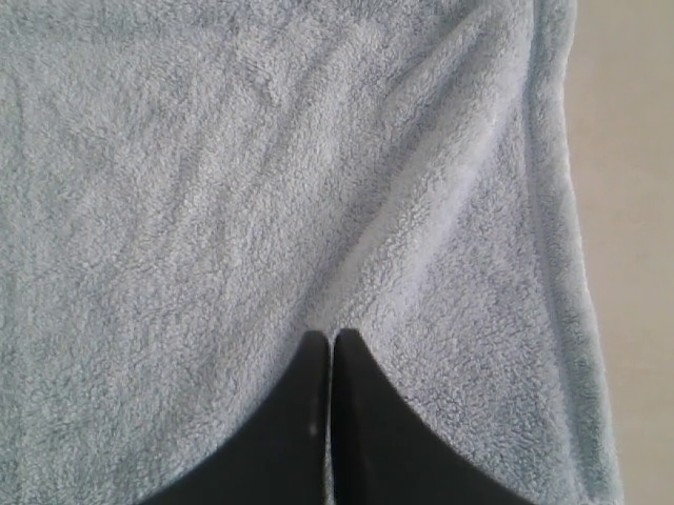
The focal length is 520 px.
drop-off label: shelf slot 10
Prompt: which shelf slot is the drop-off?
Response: The drop-off is shelf slot 10.

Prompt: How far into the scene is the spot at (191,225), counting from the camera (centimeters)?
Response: 26.9 cm

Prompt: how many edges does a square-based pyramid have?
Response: 8 edges

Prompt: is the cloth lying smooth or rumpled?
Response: rumpled, with a few folds

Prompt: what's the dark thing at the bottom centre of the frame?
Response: the gripper's fingers

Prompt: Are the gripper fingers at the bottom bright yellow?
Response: No, the gripper fingers are black.

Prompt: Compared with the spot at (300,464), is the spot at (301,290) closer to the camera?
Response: no

